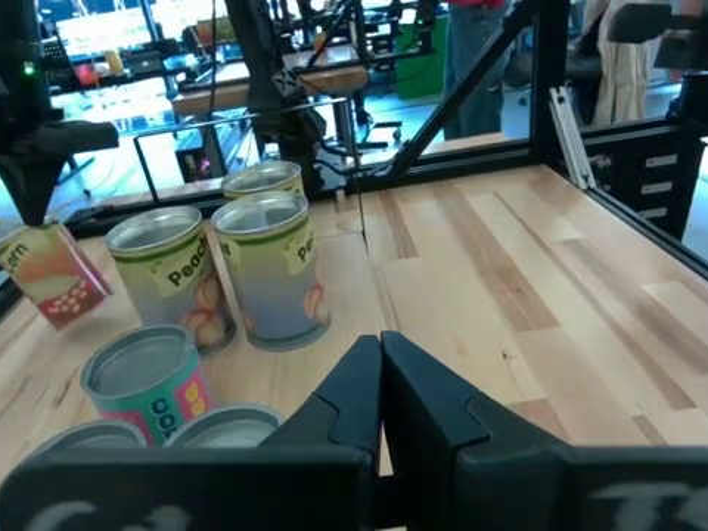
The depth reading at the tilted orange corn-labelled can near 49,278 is eighteen inches.
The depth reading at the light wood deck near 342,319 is fifteen inches.
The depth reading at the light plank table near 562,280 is eighteen inches.
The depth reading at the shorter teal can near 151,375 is eleven inches.
